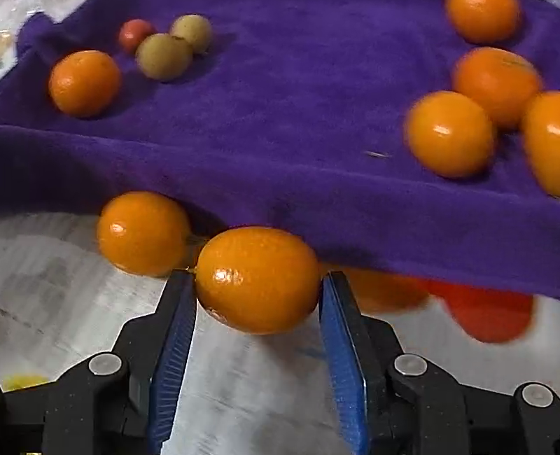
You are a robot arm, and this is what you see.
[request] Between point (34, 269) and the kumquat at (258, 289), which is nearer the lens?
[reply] Of the kumquat at (258, 289) and point (34, 269), nearest the camera position is the kumquat at (258, 289).
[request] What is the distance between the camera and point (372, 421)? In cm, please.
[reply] Along the camera's viewing axis, point (372, 421) is 7.3 cm out.
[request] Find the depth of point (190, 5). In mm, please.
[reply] Measured from the camera, point (190, 5) is 281 mm away.
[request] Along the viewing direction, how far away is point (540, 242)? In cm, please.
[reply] The depth of point (540, 242) is 12.0 cm.
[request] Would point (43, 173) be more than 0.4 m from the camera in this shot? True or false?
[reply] false
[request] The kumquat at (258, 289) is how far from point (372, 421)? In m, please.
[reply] The straight-line distance between point (372, 421) and the kumquat at (258, 289) is 0.049 m.
